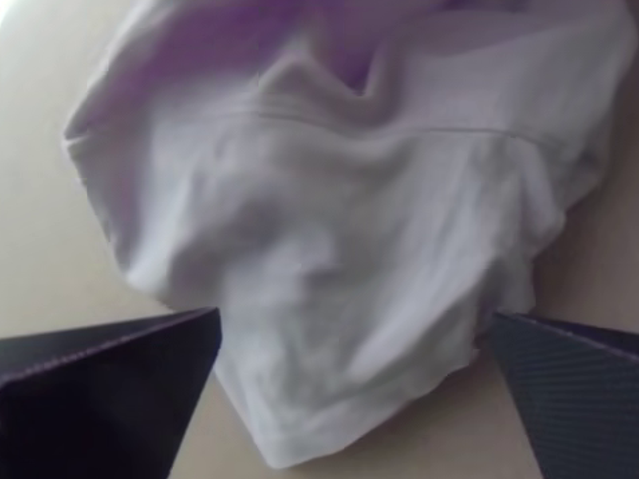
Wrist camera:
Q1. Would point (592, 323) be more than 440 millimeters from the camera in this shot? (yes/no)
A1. No

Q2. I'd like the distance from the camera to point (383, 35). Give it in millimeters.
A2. I'd say 177 millimeters.

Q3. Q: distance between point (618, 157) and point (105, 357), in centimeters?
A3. roughly 22.6 centimeters

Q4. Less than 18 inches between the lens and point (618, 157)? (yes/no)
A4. Yes

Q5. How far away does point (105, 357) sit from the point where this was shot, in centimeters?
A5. It's about 6.5 centimeters away.

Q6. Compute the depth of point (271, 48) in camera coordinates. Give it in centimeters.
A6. The camera is 16.6 centimeters from point (271, 48).

